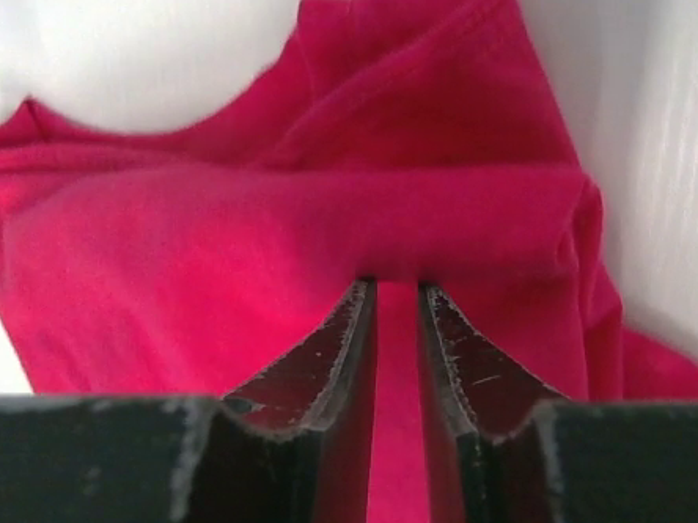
> Which of the spot at pixel (670,245) and the spot at pixel (239,190) is at the greater distance from the camera?
The spot at pixel (239,190).
> Which of the spot at pixel (30,73) and the spot at pixel (495,74) is at the greater distance from the camera?
The spot at pixel (30,73).
> Which of the spot at pixel (43,374) and the spot at pixel (384,431) is at the greater distance from the camera?
The spot at pixel (43,374).
> From this vantage point, how far off is the spot at pixel (591,354)?
165 mm.
> What's the length of the vector from the spot at pixel (30,73) to the spot at pixel (495,74)?
204 mm.
> How far would I have to move to get from the spot at pixel (43,374) to the spot at pixel (591,354) in a straight line?
223 mm.
